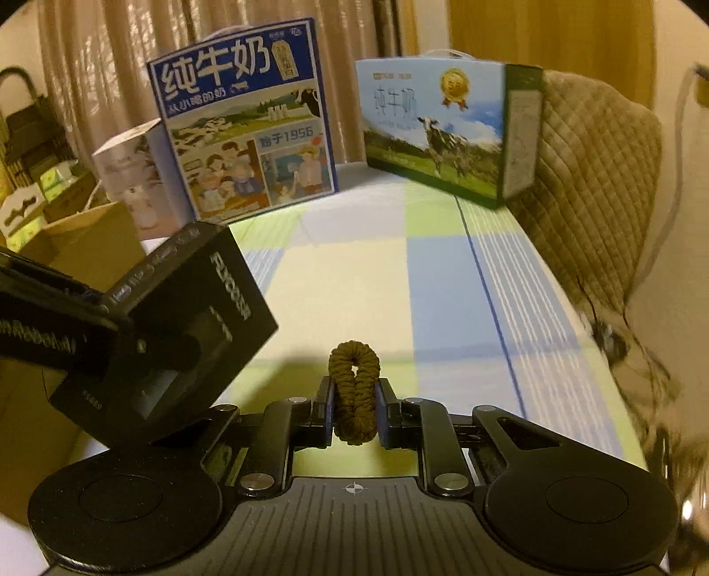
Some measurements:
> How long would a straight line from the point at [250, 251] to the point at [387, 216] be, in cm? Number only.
18.5
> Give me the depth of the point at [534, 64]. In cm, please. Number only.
42.3
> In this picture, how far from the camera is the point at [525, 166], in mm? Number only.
398
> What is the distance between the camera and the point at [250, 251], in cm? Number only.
40.7
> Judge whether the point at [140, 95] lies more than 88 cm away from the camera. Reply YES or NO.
YES
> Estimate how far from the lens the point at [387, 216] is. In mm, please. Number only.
427
